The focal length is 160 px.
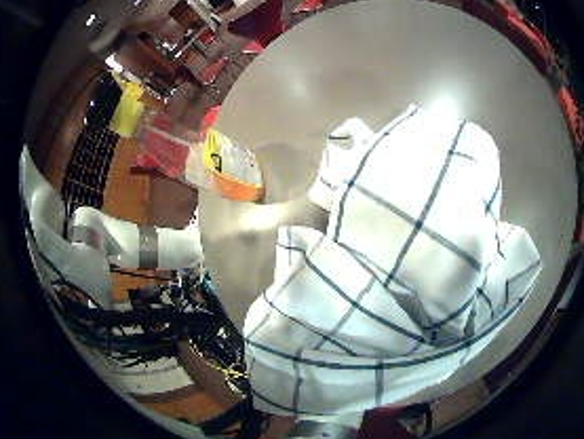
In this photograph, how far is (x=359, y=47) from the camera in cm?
17.0

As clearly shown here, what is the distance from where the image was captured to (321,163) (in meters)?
0.177

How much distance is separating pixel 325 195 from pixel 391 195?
0.265ft

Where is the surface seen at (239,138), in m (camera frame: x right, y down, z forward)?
(-0.104, -0.147, 0.267)

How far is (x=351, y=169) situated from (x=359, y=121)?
0.061 metres

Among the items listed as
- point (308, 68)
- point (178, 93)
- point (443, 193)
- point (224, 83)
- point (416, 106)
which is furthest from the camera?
point (178, 93)

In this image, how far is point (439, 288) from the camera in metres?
0.076

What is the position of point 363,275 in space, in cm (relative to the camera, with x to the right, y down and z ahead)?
(5.6, 4.8, 12.2)

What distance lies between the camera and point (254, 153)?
246mm

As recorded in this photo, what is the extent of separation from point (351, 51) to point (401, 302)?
393 mm

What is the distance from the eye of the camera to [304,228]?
0.565 feet

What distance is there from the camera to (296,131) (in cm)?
21.2

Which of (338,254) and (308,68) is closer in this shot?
(338,254)

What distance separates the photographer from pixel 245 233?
0.239 m

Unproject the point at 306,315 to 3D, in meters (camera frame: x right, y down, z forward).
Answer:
(0.010, 0.078, 0.123)

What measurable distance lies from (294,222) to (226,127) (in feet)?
0.844

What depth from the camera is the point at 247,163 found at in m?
0.205

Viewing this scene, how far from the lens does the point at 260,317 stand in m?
0.143

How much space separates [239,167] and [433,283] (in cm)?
21.8

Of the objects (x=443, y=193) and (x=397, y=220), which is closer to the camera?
(x=443, y=193)

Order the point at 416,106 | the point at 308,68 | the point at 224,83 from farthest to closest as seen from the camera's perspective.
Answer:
1. the point at 224,83
2. the point at 308,68
3. the point at 416,106

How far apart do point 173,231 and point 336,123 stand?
0.422 meters

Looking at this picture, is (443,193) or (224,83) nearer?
(443,193)
